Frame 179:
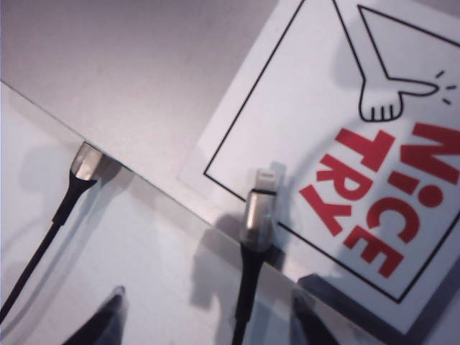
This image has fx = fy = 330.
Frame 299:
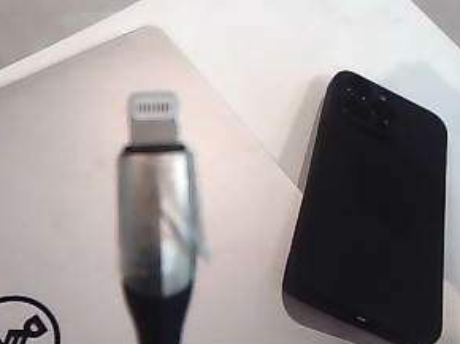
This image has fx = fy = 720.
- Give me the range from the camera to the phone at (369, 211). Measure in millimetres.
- 383 mm
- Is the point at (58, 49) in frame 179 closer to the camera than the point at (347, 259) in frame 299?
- Yes
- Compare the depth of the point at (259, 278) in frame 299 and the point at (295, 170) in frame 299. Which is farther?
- The point at (295, 170) in frame 299
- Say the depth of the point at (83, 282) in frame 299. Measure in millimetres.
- 326 mm
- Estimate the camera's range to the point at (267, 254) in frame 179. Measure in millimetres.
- 111 mm
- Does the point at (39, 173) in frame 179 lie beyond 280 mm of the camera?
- No
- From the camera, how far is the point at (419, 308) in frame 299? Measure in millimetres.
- 358 mm
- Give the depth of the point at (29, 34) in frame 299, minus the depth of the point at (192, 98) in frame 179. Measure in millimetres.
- 1123 mm
